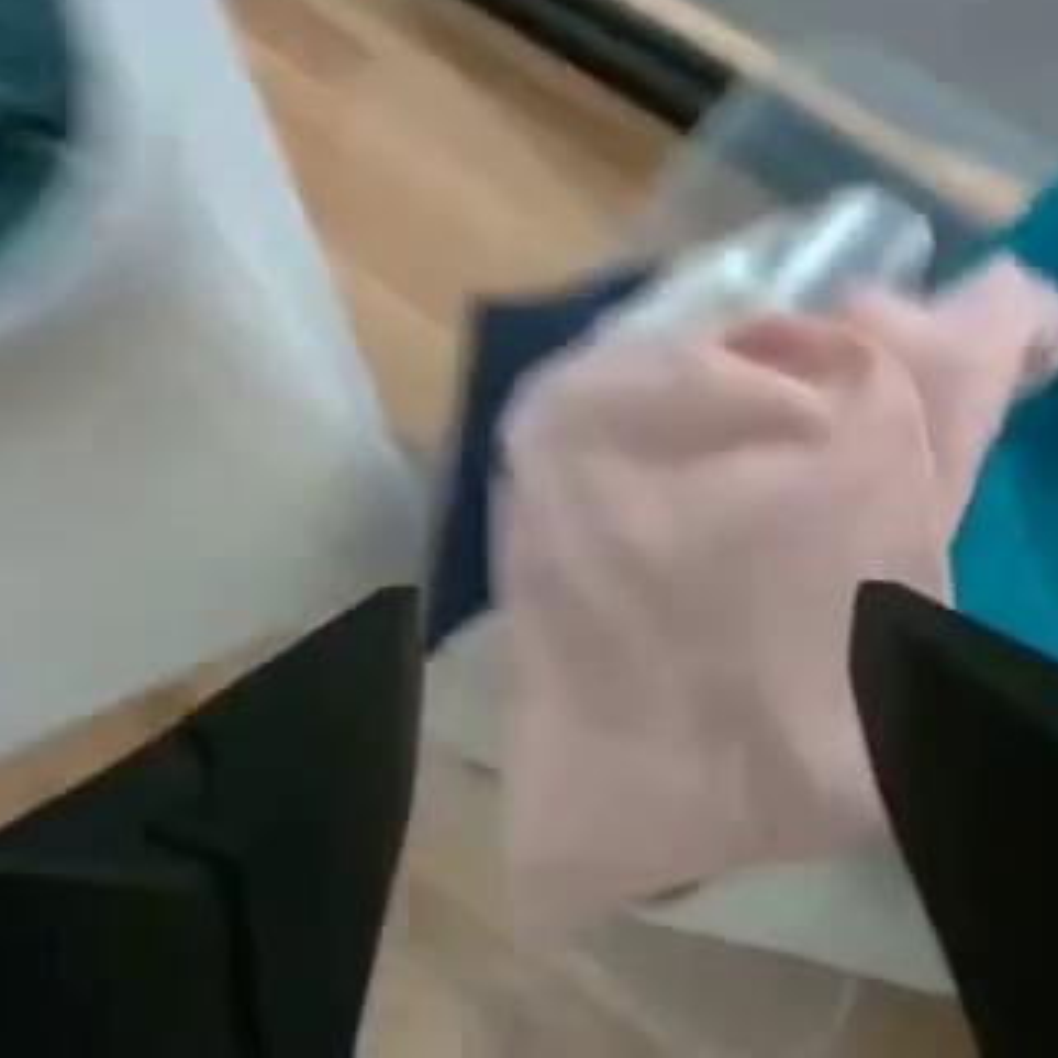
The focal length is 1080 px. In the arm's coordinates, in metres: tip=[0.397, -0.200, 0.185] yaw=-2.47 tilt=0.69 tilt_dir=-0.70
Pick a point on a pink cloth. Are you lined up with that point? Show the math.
Pink cloth: pixel (733, 561)
Spot straight below the gripper: (695, 713)
Offset right in the image: about 0.007 m
Offset up in the image: about 0.024 m
Image right, in the arm's axes = (cos(yaw), sin(yaw)) = (cos(-2.47), sin(-2.47)) = (-0.783, -0.622)
Image up, in the arm's axes = (-sin(yaw), cos(yaw)) = (0.622, -0.783)
Move = offset right * image right + offset up * image up = 0.007 * (-0.783, -0.622) + 0.024 * (0.622, -0.783) = (0.009, -0.023) m
New position = tip + move = (0.397, -0.200) + (0.009, -0.023) = (0.406, -0.223) m
Distance to move = sqrt(0.009^2 + (-0.023)^2) = 0.025 m
Lined up (within 0.02 m)? 0.025 >= 0.02, so no
